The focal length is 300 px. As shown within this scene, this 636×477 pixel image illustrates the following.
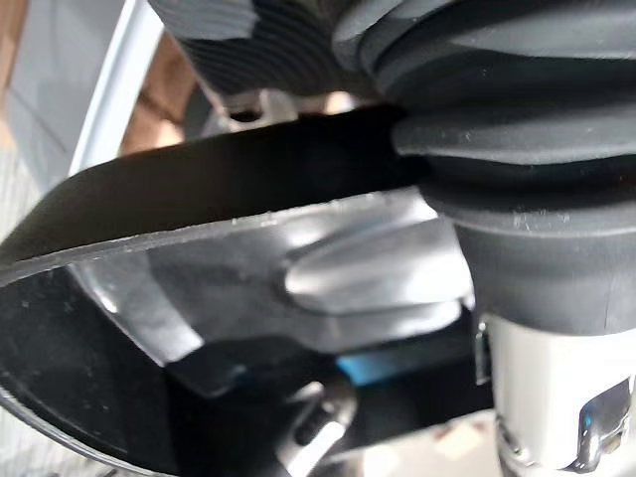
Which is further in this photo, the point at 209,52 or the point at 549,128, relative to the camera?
the point at 209,52

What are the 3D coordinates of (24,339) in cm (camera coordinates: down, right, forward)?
(3.6, -11.9, 11.7)

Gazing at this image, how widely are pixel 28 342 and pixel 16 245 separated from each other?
0.189 ft

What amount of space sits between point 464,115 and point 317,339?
27.6 cm

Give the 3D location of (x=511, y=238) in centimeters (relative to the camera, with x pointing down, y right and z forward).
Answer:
(-0.2, 3.9, 6.4)

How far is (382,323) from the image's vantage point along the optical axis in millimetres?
310

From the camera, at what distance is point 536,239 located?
0.06 m

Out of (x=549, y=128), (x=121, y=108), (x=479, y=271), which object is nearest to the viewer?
(x=549, y=128)

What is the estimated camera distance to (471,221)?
0.07m

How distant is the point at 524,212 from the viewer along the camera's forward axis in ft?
0.18

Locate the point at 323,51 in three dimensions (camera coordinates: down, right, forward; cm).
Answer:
(-5.9, -0.1, 9.1)

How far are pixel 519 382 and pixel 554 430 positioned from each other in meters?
0.02

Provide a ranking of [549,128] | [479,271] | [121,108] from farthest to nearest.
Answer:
1. [121,108]
2. [479,271]
3. [549,128]

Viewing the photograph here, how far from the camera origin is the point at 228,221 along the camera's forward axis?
0.08m

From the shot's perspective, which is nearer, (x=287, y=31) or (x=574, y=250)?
(x=574, y=250)

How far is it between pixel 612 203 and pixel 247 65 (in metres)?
0.10

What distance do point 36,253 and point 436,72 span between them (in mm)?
111

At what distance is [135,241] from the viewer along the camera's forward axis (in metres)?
0.08

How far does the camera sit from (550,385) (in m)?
0.08

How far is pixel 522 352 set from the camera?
0.08 meters

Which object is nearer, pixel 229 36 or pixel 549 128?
pixel 549 128

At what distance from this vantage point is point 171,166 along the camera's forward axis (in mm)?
101

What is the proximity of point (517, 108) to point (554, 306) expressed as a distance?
42 millimetres
